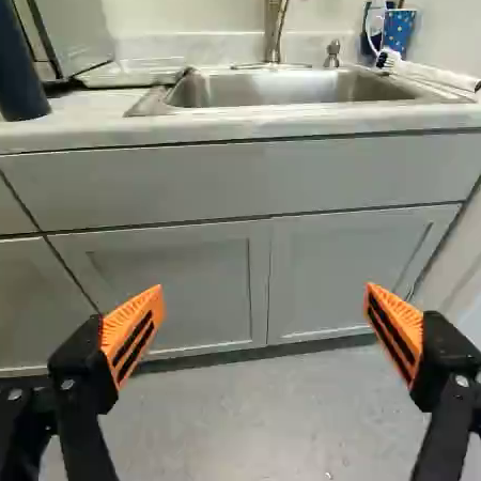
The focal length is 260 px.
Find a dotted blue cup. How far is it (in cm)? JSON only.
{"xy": [400, 20], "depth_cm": 70.7}
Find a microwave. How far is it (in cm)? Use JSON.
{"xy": [56, 0], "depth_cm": 49.4}
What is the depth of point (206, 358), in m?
0.999
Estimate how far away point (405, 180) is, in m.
0.522
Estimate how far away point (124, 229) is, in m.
0.519
